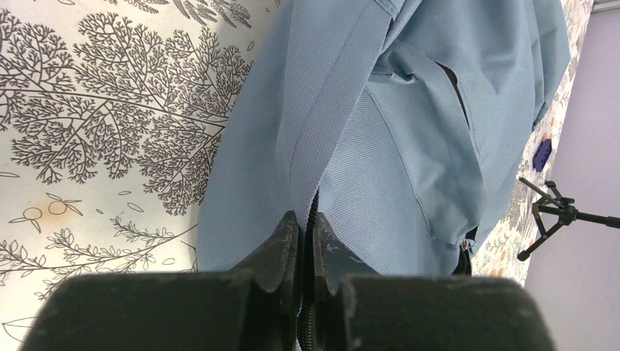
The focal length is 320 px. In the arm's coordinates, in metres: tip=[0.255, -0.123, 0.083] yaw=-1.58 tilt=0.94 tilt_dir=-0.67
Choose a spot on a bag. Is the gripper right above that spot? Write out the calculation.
Bag: at (409, 110)
Going straight down, the gripper lands at: (271, 205)
Gap right in the picture ≈ 0.118 m
Gap up in the picture ≈ 0.055 m
Picture right, in the arm's axes = (cos(yaw), sin(yaw)) = (cos(-1.58), sin(-1.58)) = (-0.009, -1.000)
Picture up, in the arm's axes = (-sin(yaw), cos(yaw)) = (1.000, -0.009)
Move = gap right × picture right + gap up × picture up = 0.118 × (-0.009, -1.000) + 0.055 × (1.000, -0.009) = (0.054, -0.118) m
Goal = tip + move = (0.255, -0.123) + (0.054, -0.118) = (0.309, -0.241) m
Distance to move = √(0.054² + (-0.118)²) = 0.130 m
Lined up (within 0.02 m)? 0.130 ≥ 0.02, so no
